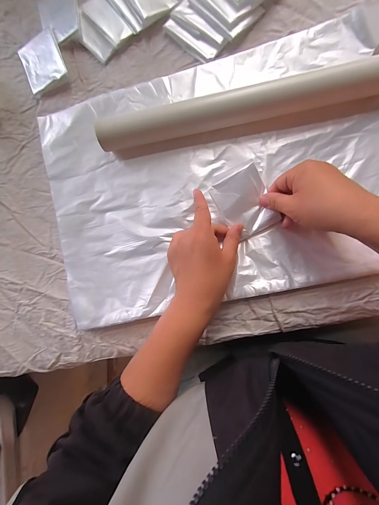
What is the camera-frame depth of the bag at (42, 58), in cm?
36.4
